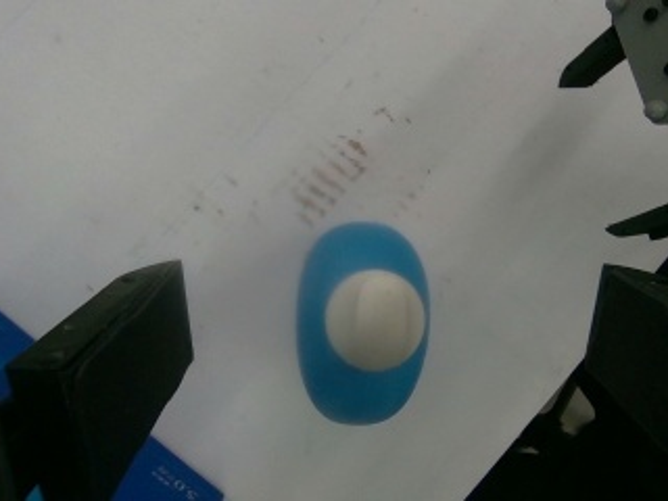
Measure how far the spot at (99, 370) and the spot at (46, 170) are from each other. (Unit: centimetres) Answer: about 31.7cm
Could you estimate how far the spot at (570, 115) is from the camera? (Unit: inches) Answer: about 13.7in
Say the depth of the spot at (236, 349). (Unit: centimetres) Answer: about 33.0cm
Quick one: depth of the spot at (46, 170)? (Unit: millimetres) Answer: about 324mm
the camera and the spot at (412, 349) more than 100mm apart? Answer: yep
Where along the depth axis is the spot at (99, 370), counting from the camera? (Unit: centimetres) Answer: about 6.6cm
